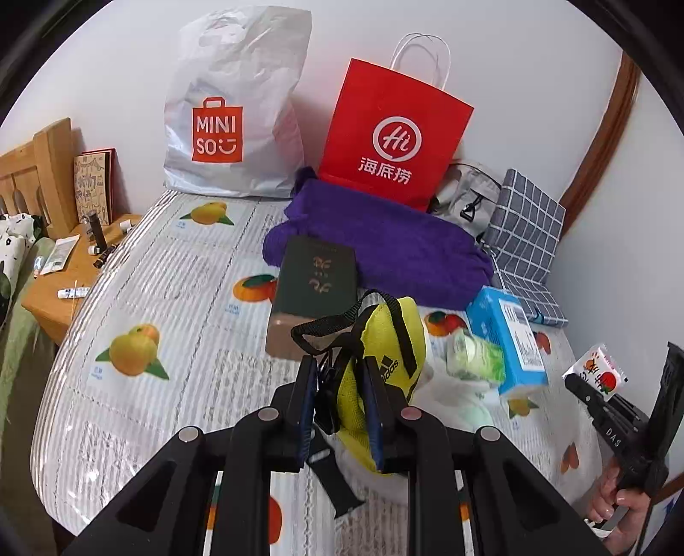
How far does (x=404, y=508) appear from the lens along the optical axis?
0.18 m

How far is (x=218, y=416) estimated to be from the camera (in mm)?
197

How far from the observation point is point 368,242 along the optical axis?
41.5 centimetres

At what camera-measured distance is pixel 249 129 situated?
11.42 inches

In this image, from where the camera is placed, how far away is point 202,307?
0.863 ft

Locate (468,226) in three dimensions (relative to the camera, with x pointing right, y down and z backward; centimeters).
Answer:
(27.5, -14.9, -49.3)

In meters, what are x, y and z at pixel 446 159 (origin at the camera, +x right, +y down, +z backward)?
(0.198, -0.251, -0.404)

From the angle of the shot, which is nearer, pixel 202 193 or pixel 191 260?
pixel 191 260

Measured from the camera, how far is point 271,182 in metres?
0.39

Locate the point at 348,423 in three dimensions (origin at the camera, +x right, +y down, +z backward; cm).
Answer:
(0.5, 5.6, -10.7)

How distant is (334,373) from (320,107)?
0.52 meters

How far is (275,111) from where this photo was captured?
0.918 ft

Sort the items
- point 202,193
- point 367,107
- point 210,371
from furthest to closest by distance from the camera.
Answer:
1. point 202,193
2. point 367,107
3. point 210,371

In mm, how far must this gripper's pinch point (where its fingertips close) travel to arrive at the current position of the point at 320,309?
102

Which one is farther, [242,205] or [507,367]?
[242,205]

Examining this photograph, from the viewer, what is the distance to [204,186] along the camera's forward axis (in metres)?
0.37

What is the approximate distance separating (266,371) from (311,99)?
0.50m

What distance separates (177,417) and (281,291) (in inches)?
5.94

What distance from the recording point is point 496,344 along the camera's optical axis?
0.28 m

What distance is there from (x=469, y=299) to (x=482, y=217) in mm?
230

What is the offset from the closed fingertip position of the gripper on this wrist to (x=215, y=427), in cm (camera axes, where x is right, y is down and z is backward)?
(-10.6, 7.8, -6.0)

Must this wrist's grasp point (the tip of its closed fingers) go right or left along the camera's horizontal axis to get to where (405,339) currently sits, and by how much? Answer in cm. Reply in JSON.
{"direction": "right", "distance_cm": 4.1}

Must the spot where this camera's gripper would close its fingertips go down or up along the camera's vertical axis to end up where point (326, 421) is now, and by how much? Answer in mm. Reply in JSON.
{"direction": "down", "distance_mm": 23}

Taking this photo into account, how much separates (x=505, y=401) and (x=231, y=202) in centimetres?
51.7

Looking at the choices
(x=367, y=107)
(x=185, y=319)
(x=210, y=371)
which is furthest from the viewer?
(x=367, y=107)

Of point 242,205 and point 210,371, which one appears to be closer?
point 210,371

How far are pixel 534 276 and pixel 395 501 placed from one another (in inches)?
23.47
